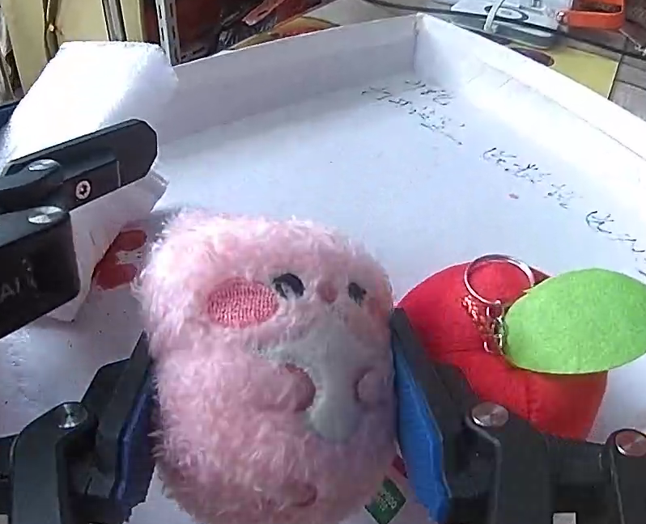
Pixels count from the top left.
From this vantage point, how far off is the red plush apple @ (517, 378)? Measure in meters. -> Depth: 0.105 m.
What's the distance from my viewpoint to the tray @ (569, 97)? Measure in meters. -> About 0.227 m.
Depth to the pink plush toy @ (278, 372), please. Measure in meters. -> The camera is 0.089 m from the pink plush toy @ (278, 372).
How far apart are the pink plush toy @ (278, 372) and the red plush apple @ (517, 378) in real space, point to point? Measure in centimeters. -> Looks like 5.4 cm.
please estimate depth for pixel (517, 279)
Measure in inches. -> Approximately 4.7 in.
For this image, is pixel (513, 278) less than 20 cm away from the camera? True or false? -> true
